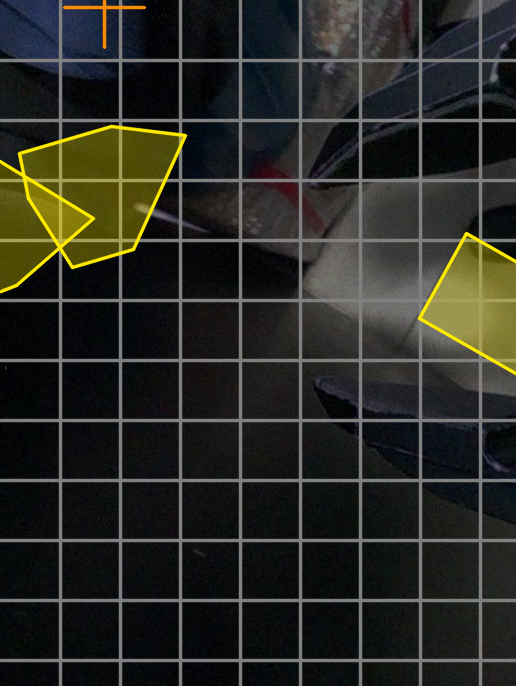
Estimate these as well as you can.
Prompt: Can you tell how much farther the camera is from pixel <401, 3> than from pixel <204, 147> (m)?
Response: roughly 0.087 m

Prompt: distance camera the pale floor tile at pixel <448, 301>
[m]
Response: roughly 0.649 m

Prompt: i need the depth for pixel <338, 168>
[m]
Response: roughly 0.100 m

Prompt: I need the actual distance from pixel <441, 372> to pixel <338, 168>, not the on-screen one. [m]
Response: roughly 0.600 m

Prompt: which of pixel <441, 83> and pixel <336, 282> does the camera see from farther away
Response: pixel <336, 282>

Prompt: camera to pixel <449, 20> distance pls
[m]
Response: roughly 0.628 m

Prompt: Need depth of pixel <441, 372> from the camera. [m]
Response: roughly 0.656 m

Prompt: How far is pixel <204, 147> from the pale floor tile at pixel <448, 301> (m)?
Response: roughly 0.389 m

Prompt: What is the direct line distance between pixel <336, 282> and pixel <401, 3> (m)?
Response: roughly 0.314 m

